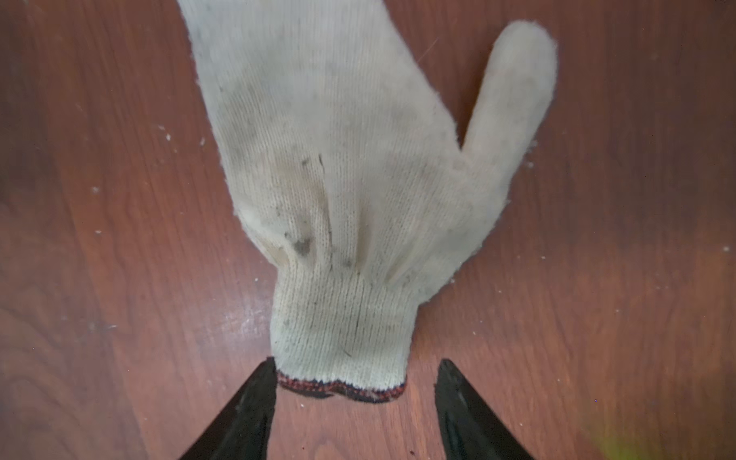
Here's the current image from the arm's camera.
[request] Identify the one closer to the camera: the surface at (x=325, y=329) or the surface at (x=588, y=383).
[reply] surface at (x=325, y=329)
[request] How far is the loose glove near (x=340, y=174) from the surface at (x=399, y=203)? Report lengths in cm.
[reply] 2.5
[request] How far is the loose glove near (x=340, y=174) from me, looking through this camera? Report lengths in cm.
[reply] 10.5
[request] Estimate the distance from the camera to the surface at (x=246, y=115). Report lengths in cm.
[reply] 10.4
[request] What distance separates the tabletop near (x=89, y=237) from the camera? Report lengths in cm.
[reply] 12.0
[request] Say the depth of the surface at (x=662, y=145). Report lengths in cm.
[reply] 12.6
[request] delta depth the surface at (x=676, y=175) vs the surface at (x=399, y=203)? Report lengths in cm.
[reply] 2.2
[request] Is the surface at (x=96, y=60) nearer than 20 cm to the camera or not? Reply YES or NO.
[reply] YES
